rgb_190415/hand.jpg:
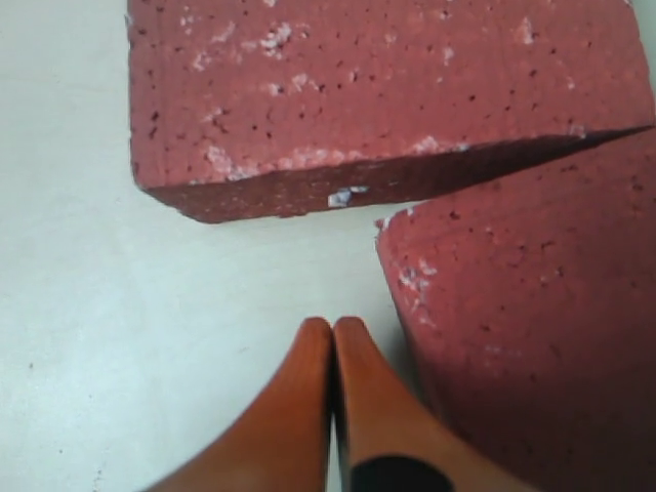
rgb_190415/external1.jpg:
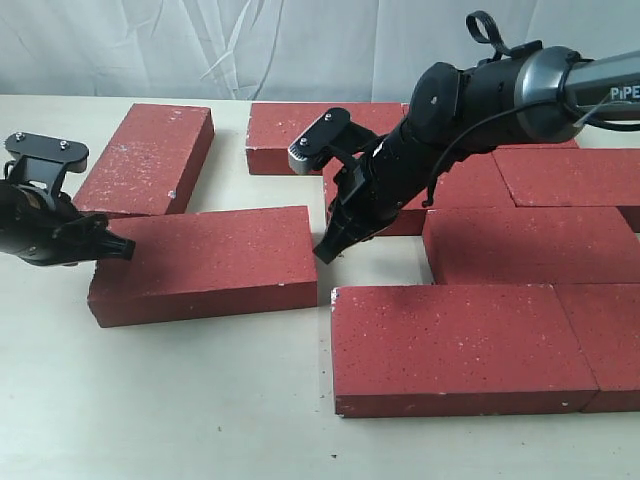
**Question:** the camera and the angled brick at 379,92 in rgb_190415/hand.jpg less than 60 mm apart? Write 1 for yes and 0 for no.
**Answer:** 0

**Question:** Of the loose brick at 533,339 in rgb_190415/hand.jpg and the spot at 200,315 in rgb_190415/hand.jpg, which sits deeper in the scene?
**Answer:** the spot at 200,315 in rgb_190415/hand.jpg

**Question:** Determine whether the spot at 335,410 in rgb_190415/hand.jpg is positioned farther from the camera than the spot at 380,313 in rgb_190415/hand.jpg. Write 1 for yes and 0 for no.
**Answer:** 0

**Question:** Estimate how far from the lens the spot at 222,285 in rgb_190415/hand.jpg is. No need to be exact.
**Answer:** about 157 mm

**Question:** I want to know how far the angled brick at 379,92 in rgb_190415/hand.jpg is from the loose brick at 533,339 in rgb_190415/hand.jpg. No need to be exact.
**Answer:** about 67 mm

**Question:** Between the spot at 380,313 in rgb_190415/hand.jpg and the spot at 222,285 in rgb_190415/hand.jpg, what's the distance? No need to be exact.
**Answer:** about 49 mm

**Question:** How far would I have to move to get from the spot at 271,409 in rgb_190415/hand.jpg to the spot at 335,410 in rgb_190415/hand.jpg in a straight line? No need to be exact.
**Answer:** about 26 mm

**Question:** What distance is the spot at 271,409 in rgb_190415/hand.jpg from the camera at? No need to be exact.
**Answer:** about 78 mm

